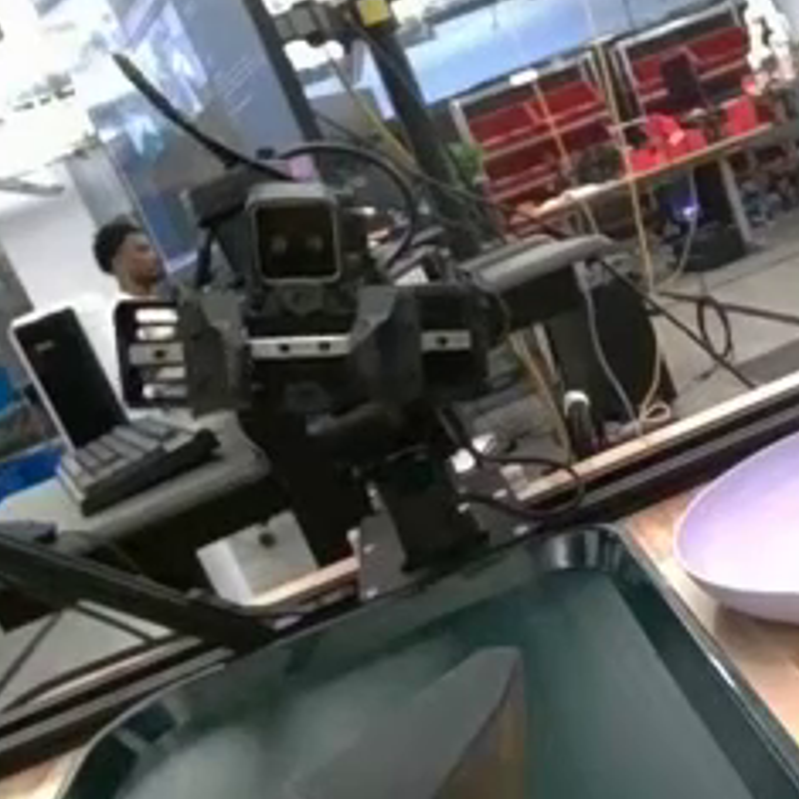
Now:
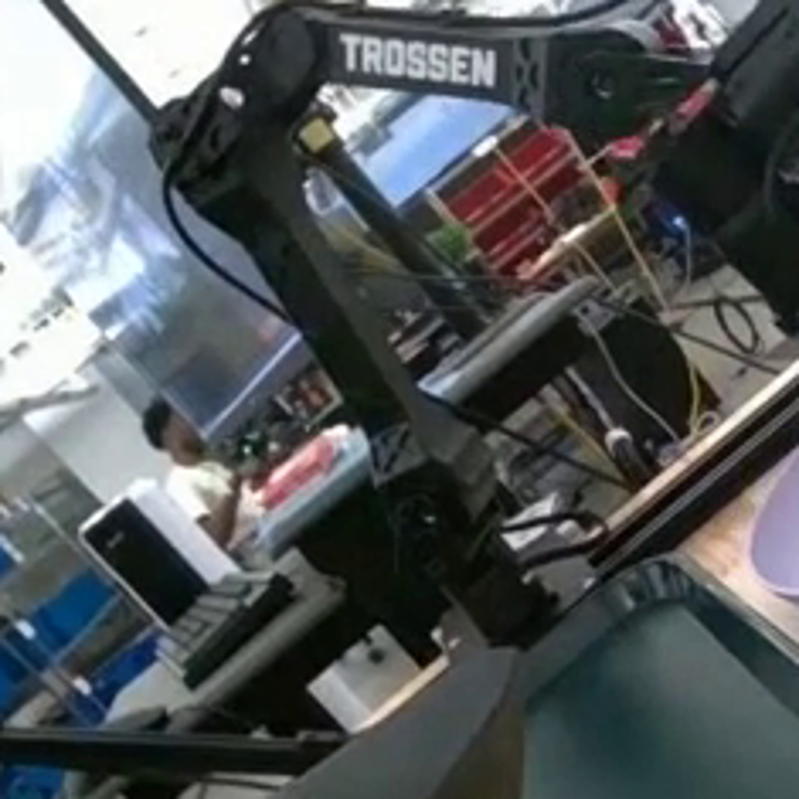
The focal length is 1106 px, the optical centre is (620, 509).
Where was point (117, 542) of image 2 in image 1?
[45, 348]
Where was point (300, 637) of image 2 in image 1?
[213, 498]
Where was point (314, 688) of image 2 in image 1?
[204, 553]
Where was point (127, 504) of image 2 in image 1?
[67, 314]
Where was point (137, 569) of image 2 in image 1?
[59, 382]
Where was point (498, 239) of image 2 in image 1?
[507, 172]
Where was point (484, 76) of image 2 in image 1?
moved
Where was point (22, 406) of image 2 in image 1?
out of view
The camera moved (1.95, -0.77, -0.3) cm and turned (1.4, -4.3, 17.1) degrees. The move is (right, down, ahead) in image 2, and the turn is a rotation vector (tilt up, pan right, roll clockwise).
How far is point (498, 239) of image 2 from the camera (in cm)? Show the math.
In image 1: (507, 172)
Lens distortion: small
With the camera's turn undone = (507, 172) rotated by (-1.4, 4.3, -17.1) degrees = (501, 239)
Parallax in x = 501 − 498 = 3 px, too small to triangulate
Depth by eye ≈ 460.7 cm
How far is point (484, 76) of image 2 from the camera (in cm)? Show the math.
In image 1: it moved, so can't triangulate
Depth by eye ≈ 62.2 cm
